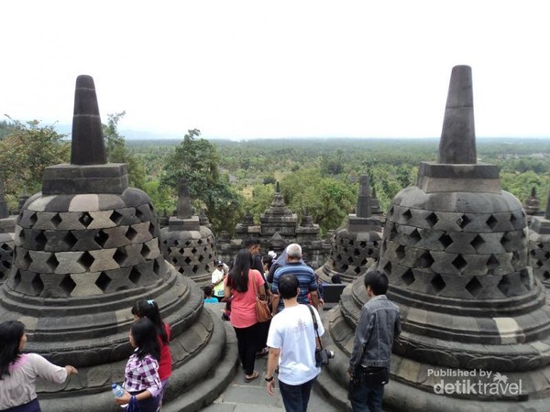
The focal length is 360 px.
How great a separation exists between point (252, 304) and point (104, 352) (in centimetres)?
164

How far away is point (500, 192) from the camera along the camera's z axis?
14.1 ft

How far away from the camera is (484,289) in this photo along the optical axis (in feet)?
13.3

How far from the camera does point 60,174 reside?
172 inches

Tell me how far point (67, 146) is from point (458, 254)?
2442 centimetres

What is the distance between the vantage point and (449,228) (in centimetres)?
409

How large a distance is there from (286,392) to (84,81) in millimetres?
4287

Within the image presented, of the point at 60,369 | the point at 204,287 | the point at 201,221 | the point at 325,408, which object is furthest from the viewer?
the point at 201,221

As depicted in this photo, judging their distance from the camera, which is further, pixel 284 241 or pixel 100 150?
pixel 284 241

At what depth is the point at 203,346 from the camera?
4.57 meters

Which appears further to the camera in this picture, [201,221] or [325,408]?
[201,221]

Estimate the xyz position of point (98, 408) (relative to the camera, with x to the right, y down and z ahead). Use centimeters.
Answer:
(-174, 200, 357)

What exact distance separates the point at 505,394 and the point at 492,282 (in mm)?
1121

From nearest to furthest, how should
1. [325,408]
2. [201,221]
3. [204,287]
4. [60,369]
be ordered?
1. [60,369]
2. [325,408]
3. [204,287]
4. [201,221]

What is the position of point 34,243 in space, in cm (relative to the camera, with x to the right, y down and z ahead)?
(-277, 43, 418)

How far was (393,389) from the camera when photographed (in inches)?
149

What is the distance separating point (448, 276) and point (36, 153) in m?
23.8

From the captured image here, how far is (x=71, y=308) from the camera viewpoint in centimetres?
400

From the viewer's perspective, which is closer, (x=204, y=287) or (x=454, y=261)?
(x=454, y=261)

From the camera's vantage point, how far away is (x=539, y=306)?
4.25 metres

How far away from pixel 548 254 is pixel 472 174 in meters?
6.99

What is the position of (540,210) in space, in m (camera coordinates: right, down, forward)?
(9.13, 0.14, 12.48)

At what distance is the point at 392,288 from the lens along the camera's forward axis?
4.43 metres
